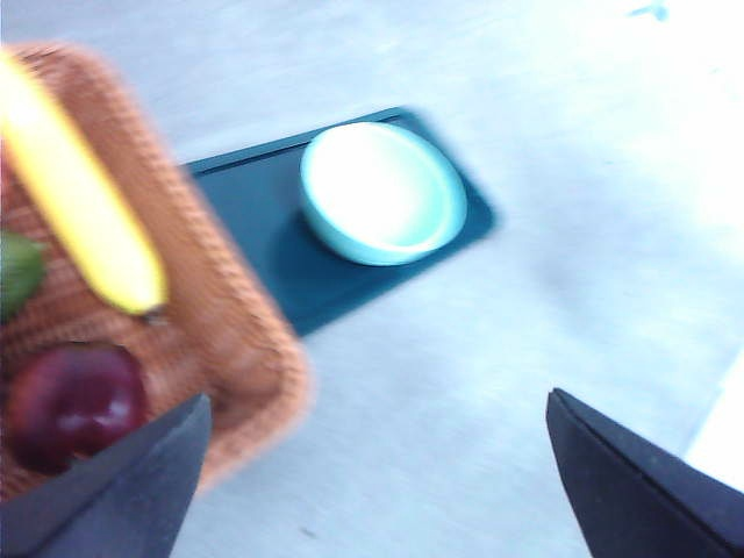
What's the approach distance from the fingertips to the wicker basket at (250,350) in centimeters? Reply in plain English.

I'd say 16.8 cm.

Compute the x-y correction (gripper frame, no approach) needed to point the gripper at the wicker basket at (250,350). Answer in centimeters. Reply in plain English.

Shift 7.7 cm to the left and 7.5 cm down.

